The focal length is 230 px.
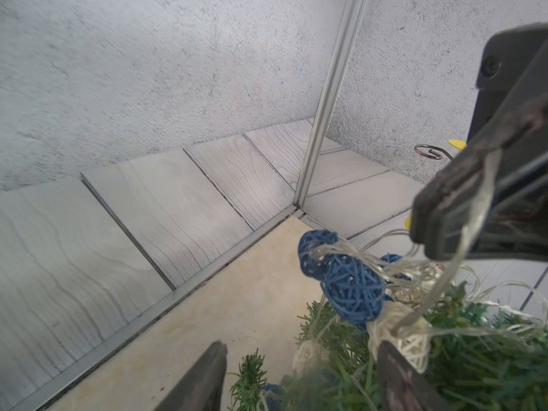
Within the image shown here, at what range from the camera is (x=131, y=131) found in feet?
0.95

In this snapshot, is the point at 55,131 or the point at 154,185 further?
the point at 154,185

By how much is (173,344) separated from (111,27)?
0.38 m

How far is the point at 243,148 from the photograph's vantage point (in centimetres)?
45.1

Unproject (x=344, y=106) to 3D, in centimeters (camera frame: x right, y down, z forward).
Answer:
(18.3, -23.5, 58.6)

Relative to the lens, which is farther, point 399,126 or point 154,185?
point 399,126

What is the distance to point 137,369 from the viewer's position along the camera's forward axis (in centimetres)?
33.5

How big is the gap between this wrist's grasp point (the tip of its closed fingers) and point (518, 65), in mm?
135

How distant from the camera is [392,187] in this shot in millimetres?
585

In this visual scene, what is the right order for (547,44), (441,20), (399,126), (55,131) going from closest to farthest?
(547,44), (55,131), (441,20), (399,126)

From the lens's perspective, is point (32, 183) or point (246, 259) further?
point (246, 259)

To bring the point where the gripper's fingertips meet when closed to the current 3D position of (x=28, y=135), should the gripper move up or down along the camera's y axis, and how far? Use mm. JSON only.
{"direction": "up", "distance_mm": 112}

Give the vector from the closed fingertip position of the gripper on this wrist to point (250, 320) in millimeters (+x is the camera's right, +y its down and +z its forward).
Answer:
(-51, 143, 326)

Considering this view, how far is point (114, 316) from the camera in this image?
0.35 metres

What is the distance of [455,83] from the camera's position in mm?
442

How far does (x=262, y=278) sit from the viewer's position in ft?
1.61

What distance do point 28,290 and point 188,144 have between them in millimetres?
231

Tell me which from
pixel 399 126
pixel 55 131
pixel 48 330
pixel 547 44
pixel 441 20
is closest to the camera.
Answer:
pixel 547 44

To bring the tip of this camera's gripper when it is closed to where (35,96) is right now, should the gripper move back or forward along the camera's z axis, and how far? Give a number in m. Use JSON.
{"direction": "forward", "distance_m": 0.125}

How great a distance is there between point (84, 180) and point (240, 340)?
306 millimetres

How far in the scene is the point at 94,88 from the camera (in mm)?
245

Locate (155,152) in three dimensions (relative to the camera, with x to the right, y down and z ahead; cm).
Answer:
(-15.4, -6.4, 32.4)

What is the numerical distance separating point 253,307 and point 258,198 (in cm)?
22.7

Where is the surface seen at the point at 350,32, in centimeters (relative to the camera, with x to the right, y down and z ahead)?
(16.9, -35.1, 50.6)

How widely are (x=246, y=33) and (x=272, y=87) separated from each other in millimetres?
105

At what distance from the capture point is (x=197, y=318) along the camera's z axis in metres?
0.40

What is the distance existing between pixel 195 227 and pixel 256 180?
0.554ft
